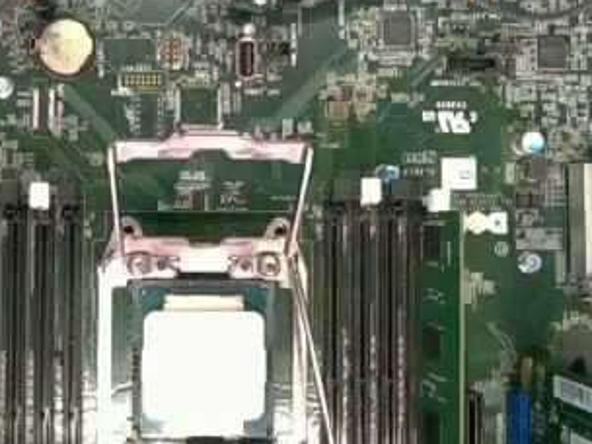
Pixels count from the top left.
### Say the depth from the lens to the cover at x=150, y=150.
27.0 centimeters

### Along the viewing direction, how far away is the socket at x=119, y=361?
27.6 centimeters

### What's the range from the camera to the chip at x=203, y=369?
27.4 centimeters

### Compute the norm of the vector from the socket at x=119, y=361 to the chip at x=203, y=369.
3.1 centimeters

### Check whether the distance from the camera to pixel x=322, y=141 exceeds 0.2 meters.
yep

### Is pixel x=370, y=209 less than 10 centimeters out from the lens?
nope

